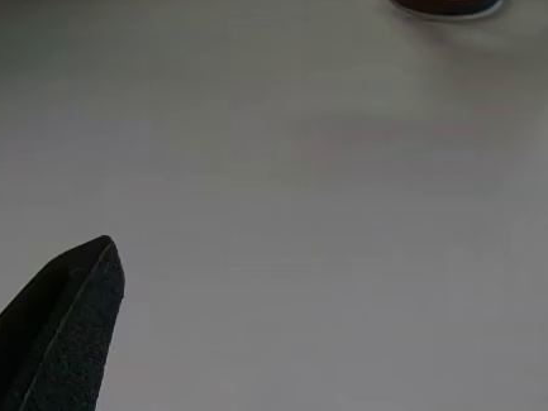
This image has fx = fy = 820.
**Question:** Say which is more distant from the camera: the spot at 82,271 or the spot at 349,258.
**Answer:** spot at 349,258

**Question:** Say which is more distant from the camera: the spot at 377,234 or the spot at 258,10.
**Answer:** spot at 258,10

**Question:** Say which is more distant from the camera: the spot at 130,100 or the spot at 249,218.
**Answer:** spot at 130,100

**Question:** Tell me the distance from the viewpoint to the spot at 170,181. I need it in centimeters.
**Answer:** 36.1

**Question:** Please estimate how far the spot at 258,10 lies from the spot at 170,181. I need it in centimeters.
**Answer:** 16.3

